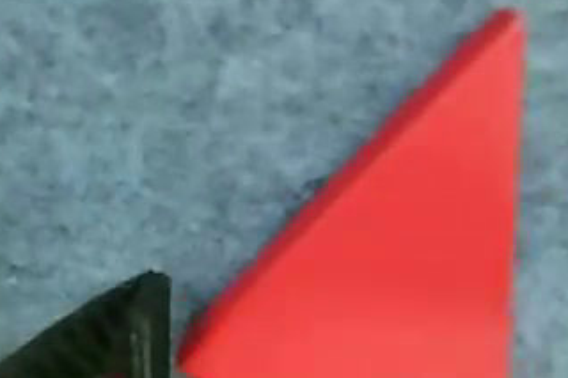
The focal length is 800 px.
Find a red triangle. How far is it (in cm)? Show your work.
Location: (396, 306)
Edges: (232, 281), (511, 291)
Size in the image = √((511 − 232)² + (291 − 281)²) = 279 px
True size ≈ 4.0 cm
Distance = focal length × true size / size in the image = 800 × 4.0 / 279 = 11.5 cm
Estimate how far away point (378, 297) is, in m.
0.115
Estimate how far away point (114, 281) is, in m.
0.125
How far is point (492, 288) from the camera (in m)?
0.114
